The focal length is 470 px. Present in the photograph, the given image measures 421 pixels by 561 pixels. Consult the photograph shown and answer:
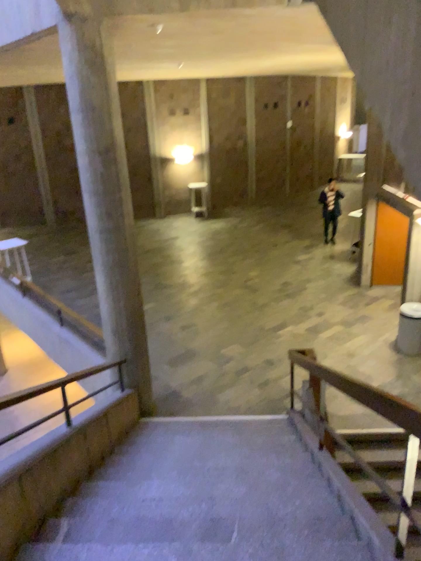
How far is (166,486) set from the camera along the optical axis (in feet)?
11.1

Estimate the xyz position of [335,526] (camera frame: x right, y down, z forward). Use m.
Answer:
(0.72, 1.44, 2.67)

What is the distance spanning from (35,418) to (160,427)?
6.69 feet

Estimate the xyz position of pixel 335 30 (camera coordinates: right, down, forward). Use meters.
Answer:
(1.05, -2.04, 3.89)

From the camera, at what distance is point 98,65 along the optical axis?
190 inches

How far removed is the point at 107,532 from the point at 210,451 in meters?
1.58

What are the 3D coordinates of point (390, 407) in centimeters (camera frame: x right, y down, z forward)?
(87, 64, 225)

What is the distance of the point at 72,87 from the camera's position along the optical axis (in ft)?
15.5

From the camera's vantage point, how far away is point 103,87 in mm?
4922

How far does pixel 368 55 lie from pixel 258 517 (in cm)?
297

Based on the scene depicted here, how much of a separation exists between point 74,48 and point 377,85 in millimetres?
3138

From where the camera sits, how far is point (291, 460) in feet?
12.9

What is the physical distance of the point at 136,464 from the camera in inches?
152

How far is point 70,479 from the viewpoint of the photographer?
339 centimetres

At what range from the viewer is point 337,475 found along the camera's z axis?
3328 millimetres

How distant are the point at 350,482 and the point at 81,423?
204 centimetres

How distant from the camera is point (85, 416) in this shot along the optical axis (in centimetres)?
381
